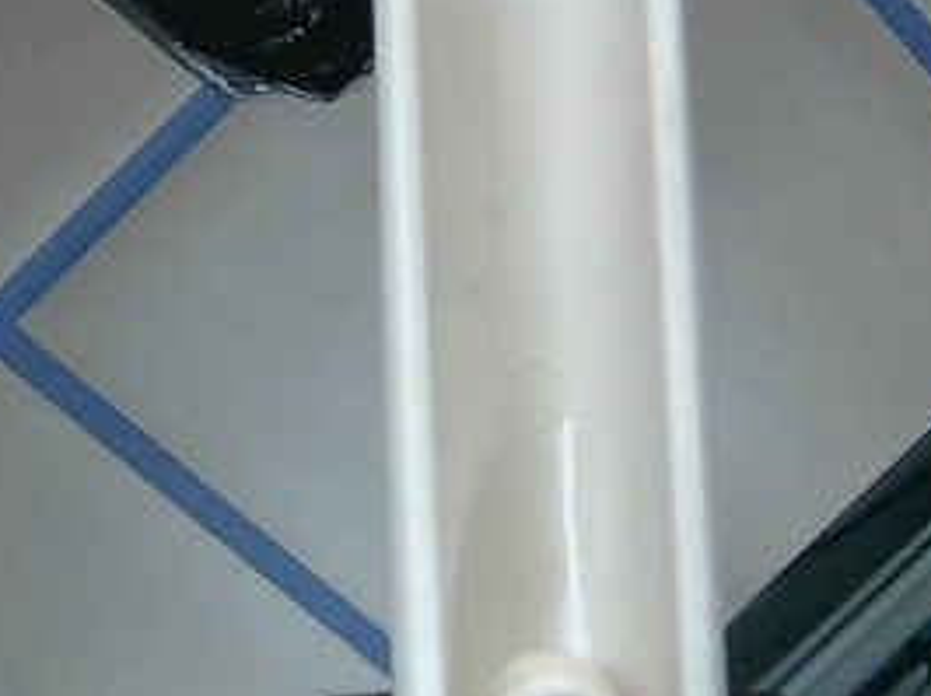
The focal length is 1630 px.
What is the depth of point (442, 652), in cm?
14.6
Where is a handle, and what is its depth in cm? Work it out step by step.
Position in the image: (551, 522)
Opposite edges: (394, 452), (698, 444)
Span in the image = sqrt((698 - 394)**2 + (452 - 444)**2) = 304 px
Actual span ~ 2.8 cm
Depth = focal length * actual span / span in the image = 1630 * 2.8 / 304 = 15.0 cm
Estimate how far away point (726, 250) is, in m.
0.509
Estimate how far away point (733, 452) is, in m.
0.542
